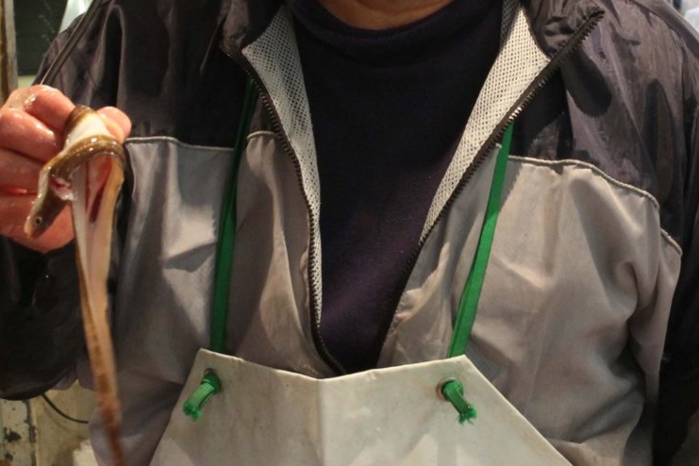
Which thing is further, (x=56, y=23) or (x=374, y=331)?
(x=56, y=23)

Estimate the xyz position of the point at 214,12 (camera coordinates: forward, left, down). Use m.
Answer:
(1.80, 0.14, -0.23)

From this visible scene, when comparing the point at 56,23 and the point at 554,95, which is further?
the point at 56,23

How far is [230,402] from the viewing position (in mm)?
1680

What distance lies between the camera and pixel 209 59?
5.76ft

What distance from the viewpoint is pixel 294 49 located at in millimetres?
1727

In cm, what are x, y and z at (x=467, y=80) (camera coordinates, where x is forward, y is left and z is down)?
(173, -12, -15)

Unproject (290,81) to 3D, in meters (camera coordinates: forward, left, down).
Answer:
(1.71, 0.06, -0.15)

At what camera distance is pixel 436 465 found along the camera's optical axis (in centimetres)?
166

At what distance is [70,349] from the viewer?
1707 mm

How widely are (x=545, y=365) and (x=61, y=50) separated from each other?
0.61 m

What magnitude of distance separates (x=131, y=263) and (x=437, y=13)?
0.40 metres

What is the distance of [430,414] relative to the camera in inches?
64.4

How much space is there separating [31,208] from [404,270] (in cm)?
39

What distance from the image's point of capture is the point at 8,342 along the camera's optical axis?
5.41 feet

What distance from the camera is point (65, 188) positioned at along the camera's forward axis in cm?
138

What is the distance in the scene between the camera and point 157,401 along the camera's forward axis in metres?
1.78

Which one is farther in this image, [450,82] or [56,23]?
[56,23]

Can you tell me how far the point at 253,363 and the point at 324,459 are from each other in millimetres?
117

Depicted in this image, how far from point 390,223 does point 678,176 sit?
0.96 feet

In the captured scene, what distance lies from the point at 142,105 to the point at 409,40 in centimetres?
28
